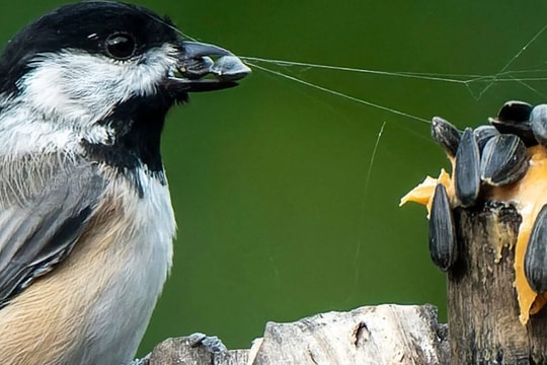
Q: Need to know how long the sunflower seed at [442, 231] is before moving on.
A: 1.1 cm
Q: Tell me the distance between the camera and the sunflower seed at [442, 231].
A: 19.6 cm
